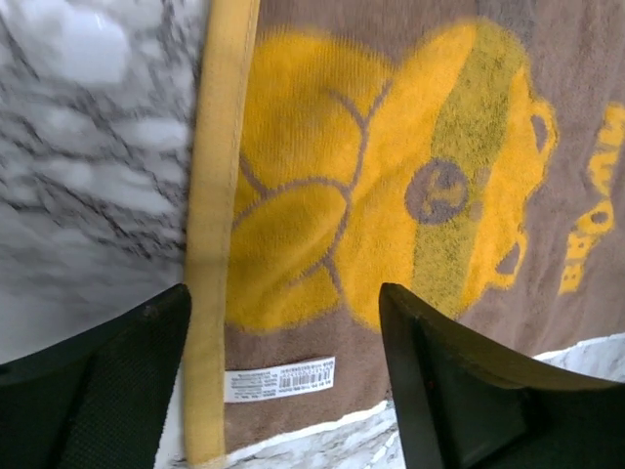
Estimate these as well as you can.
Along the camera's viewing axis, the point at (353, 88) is 17.2 cm out.
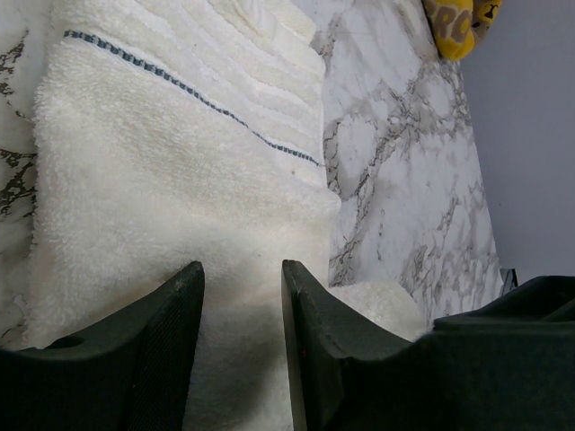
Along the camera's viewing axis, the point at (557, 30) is 54.4 cm out.
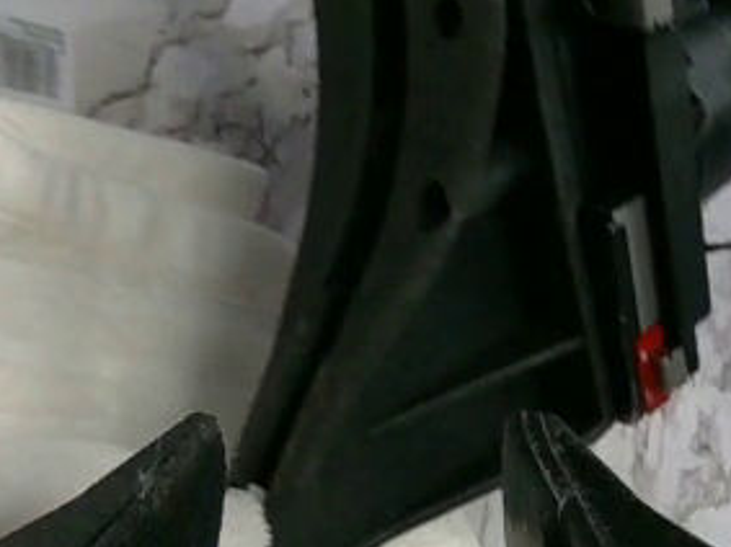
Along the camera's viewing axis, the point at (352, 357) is 20.6 cm out.
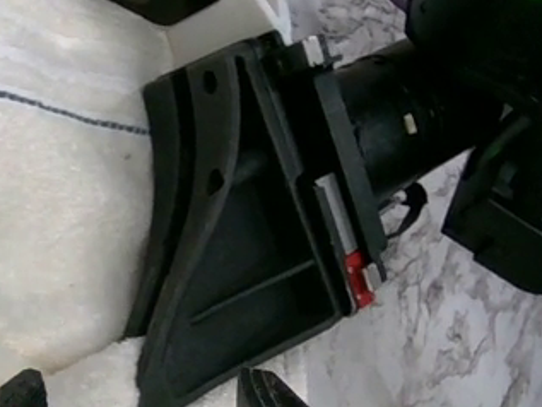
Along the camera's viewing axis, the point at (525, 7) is 26.4 cm out.
